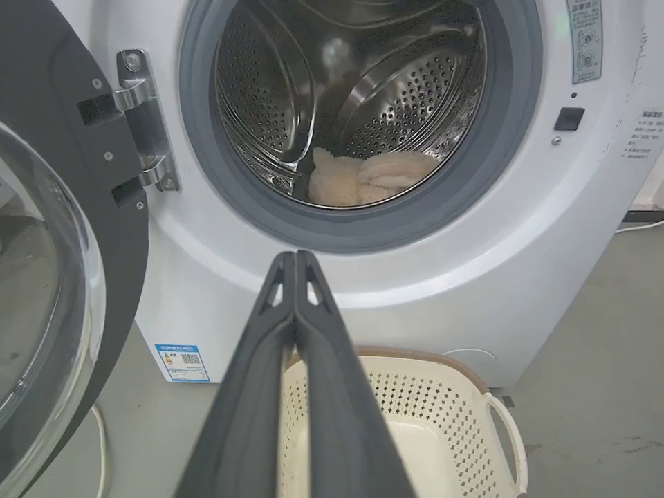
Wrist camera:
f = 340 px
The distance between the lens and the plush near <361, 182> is 0.530 m.
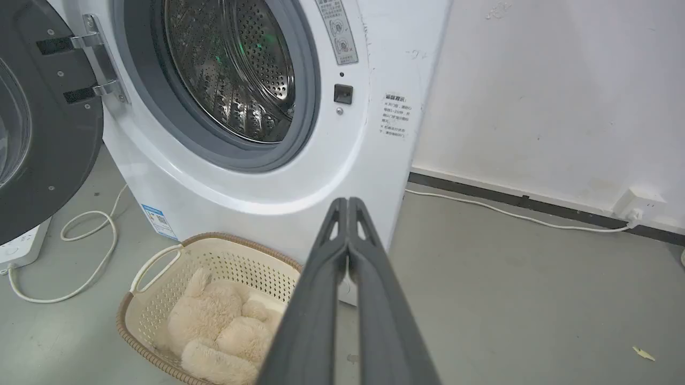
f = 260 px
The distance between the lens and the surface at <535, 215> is 0.842 m.
